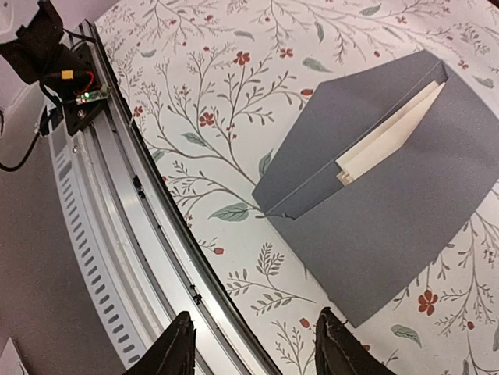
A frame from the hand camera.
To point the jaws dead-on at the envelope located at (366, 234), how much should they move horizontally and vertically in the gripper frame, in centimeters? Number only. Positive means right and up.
(+8, -2)
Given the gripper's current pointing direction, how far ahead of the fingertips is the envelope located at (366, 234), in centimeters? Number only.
9
